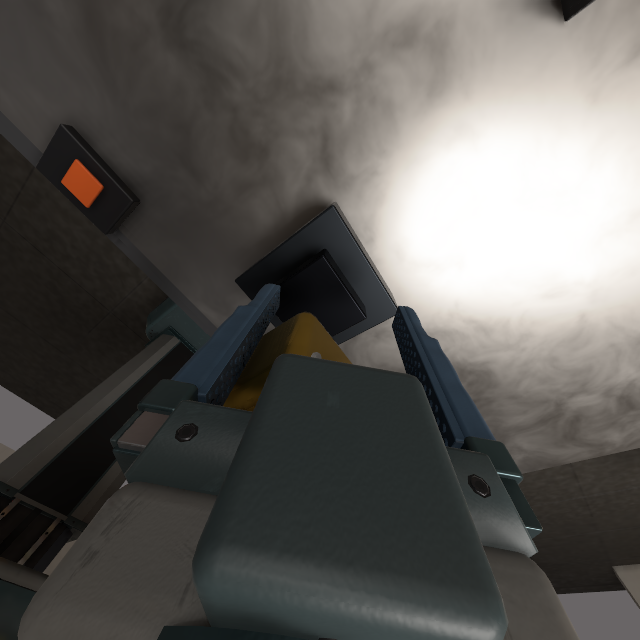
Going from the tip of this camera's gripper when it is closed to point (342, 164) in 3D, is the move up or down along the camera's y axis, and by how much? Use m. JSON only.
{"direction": "up", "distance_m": 0.136}

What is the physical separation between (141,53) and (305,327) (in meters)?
0.28

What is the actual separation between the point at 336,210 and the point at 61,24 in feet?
0.89

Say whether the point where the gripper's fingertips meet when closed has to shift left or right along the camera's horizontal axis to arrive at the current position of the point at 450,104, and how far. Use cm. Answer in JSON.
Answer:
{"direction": "right", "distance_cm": 9.5}

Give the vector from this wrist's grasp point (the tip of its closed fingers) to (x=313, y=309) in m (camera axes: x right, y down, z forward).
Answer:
(-0.018, 0.000, 0.049)

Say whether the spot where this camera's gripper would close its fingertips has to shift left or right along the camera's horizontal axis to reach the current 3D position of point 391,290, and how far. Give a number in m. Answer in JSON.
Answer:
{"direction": "right", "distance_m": 0.071}

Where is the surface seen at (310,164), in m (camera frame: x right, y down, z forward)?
(-0.009, -0.147, 0.227)

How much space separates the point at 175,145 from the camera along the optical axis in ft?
0.76

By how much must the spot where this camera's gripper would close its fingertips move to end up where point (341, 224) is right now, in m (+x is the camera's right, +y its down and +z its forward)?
(0.006, -0.071, 0.036)

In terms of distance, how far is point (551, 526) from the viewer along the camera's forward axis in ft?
6.68

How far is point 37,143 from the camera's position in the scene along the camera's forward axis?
0.792 feet

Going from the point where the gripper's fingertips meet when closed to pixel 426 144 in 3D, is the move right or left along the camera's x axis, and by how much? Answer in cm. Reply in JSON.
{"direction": "right", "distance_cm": 8.2}

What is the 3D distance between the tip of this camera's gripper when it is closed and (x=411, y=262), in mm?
139

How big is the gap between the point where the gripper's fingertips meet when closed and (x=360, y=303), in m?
0.06

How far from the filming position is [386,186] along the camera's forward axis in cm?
23.0

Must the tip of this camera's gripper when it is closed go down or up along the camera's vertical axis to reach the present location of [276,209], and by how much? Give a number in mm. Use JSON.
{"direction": "up", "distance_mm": 105}

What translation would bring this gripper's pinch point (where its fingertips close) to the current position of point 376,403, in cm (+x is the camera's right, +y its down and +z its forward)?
(-0.2, 2.4, -12.6)

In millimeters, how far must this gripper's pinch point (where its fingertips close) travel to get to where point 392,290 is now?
135

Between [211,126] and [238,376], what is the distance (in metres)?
0.24

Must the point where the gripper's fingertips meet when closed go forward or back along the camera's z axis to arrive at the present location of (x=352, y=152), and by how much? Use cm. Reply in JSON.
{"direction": "forward", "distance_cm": 5.2}
